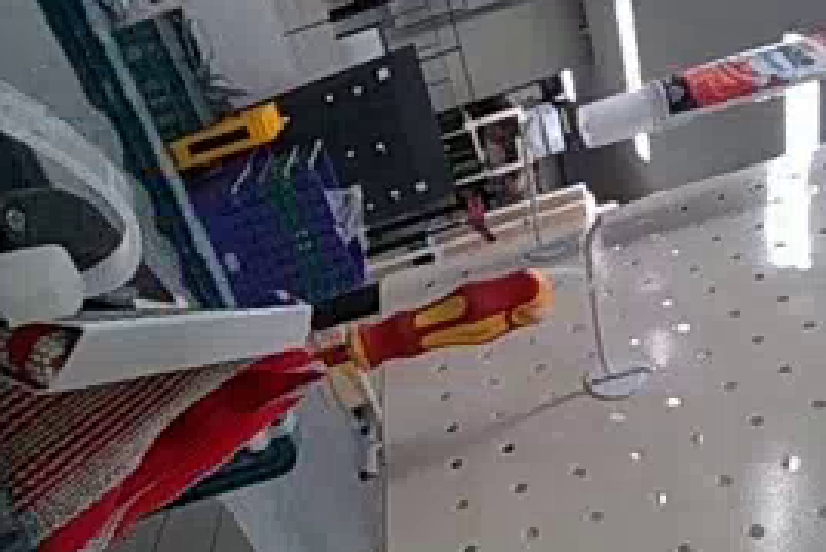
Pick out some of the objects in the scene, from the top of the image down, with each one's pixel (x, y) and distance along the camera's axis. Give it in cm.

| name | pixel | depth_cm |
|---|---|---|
| black pegboard panel | [377, 121] | 314.3 |
| blue plastic basket | [269, 220] | 250.6 |
| metal wire stand | [608, 383] | 36.1 |

